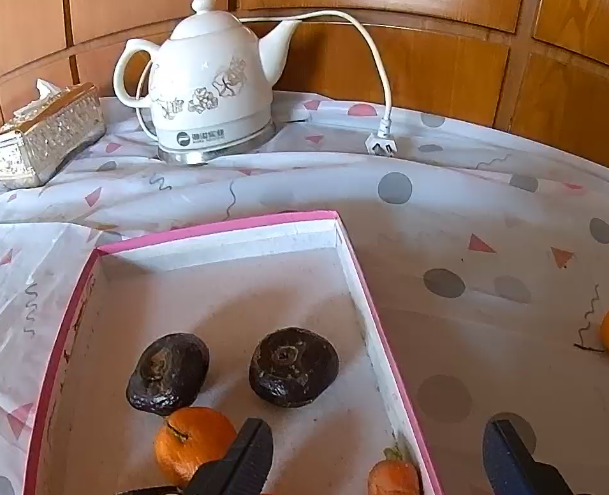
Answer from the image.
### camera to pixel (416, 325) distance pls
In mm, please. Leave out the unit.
228

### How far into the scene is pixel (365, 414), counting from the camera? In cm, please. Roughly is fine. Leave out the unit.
18

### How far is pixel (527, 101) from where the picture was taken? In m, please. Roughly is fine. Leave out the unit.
0.42

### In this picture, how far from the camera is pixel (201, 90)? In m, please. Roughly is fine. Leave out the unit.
0.39

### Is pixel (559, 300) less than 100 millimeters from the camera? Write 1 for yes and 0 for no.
0

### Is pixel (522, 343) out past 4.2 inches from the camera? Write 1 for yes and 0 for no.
1

